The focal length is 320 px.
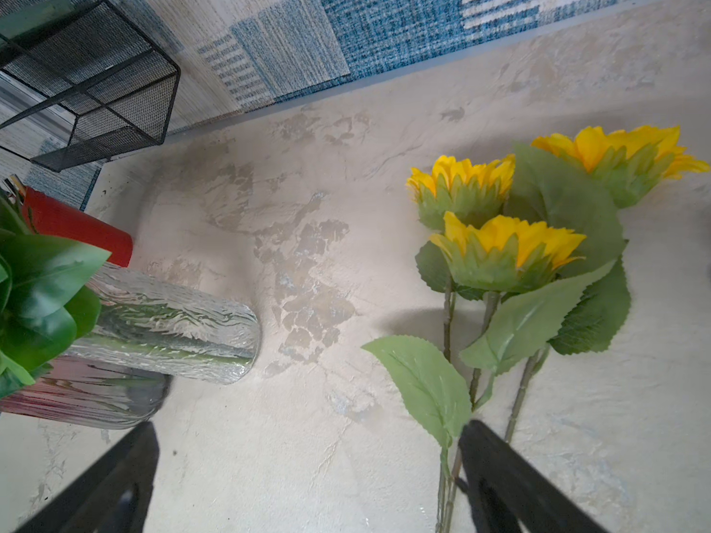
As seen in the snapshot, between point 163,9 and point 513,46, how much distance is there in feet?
1.376

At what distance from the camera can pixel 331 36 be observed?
396 millimetres

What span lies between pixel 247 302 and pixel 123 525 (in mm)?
303

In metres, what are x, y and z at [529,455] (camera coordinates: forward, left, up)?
(0.239, -0.115, -0.119)

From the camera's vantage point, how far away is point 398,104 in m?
0.380

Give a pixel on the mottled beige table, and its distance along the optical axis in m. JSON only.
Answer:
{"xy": [302, 498], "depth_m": 0.279}

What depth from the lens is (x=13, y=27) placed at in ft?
0.999

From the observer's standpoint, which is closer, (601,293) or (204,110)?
(601,293)

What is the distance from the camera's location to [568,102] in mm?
309

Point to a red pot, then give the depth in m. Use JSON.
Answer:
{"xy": [79, 229], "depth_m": 0.431}

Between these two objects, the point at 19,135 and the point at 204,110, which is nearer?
the point at 204,110

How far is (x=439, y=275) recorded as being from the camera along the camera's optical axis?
0.282 metres

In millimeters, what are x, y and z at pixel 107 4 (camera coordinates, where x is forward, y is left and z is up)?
(360, 313, 309)

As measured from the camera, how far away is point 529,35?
0.353 metres

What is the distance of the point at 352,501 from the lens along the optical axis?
0.265 metres

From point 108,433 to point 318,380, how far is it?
12.47 inches

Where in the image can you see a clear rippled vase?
(173, 324)

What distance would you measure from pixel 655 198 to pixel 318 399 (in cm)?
29.7

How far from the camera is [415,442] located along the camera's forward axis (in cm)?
26.4

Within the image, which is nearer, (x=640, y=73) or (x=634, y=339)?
(x=634, y=339)
